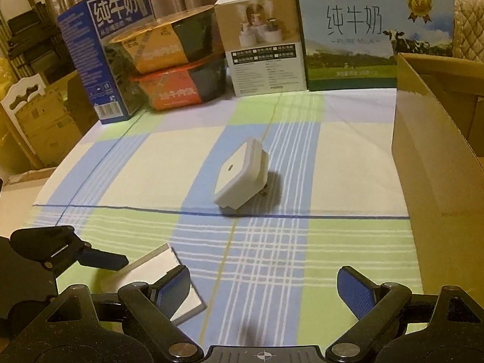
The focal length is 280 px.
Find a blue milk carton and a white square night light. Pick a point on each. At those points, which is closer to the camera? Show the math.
Blue milk carton: pixel (105, 54), depth ~ 40.8 cm
White square night light: pixel (241, 177), depth ~ 25.3 cm
Comparison: 25.3 < 40.8
Answer: white square night light
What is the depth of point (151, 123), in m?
0.48
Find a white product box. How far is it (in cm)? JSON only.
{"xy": [264, 46], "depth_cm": 40.7}
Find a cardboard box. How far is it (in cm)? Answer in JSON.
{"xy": [450, 177], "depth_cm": 14.1}
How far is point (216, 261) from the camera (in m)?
0.25
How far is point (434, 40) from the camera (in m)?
0.35
